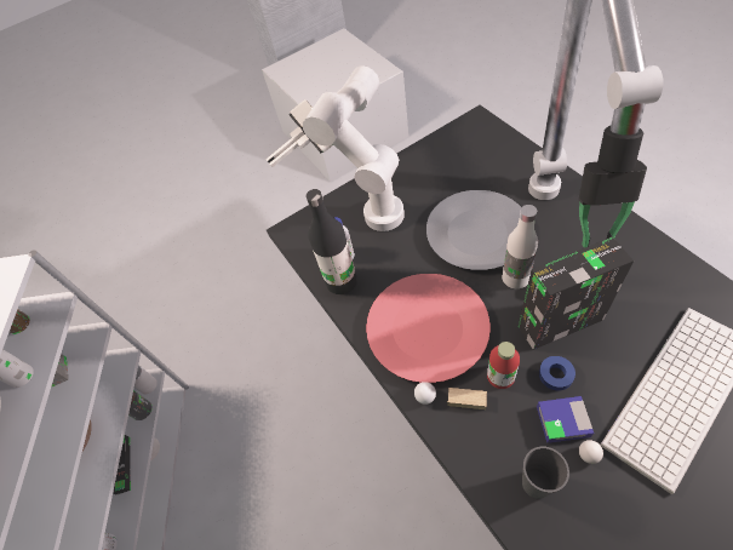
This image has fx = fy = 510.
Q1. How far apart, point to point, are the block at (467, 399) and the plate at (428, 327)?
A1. 0.18 m

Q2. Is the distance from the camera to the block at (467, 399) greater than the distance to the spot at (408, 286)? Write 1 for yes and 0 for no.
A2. 0

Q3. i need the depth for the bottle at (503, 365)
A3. 0.94 m

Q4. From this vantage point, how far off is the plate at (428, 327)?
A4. 1.11 m

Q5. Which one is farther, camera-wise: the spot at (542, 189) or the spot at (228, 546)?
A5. the spot at (228, 546)

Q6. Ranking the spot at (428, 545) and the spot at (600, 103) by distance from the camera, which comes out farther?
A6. the spot at (600, 103)

